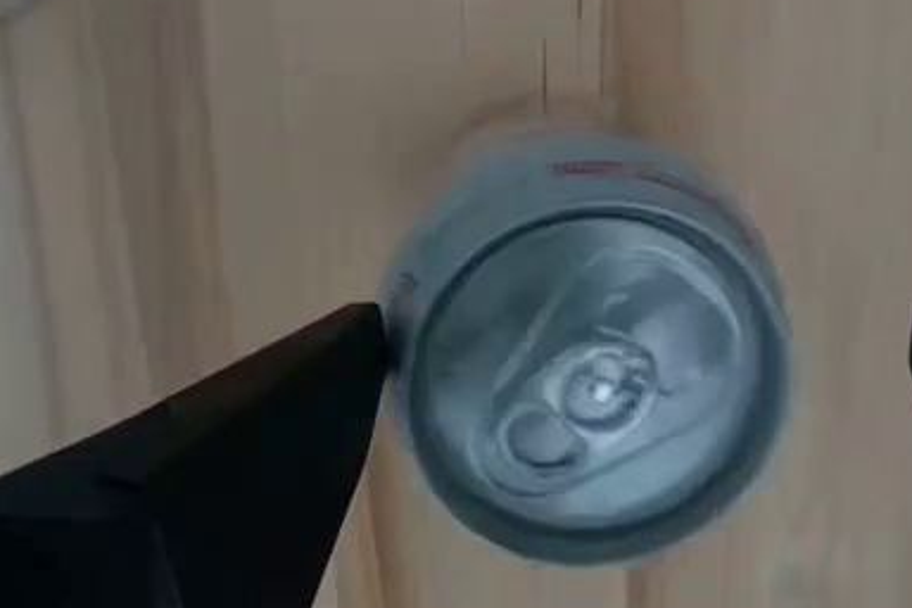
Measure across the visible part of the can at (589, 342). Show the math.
Real size ≈ 5.5 cm
Edge pixels: (397, 372), (782, 313)
Size in the image = sqrt((782 - 397)^2 + (372 - 313)^2) = 389 px
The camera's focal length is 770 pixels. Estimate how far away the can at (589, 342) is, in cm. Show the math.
Depth = focal length * real size / size in the image = 770 * 5.5 / 389 = 10.9 cm
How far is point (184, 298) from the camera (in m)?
0.220
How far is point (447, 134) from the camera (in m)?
0.219
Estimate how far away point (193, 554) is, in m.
0.064
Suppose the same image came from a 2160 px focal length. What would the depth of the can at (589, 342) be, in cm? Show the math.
Depth = focal length * real size / size in the image = 2160 * 5.5 / 389 = 30.5 cm
